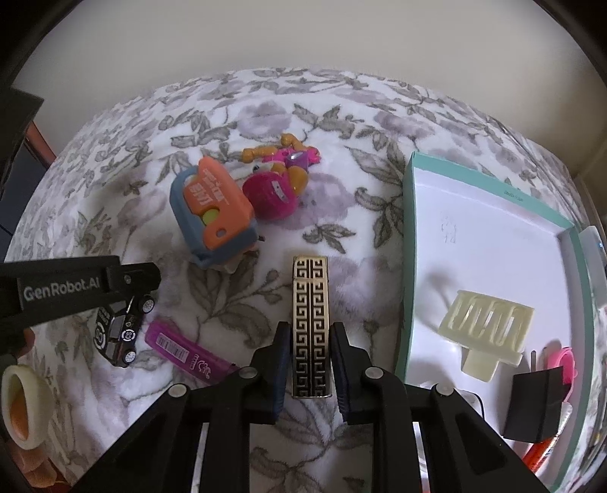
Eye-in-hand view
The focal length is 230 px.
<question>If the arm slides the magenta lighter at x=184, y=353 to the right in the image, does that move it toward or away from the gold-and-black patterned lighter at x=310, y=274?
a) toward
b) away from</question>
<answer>a</answer>
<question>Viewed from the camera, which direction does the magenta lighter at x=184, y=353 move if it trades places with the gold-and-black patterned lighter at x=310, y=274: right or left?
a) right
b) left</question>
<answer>a</answer>
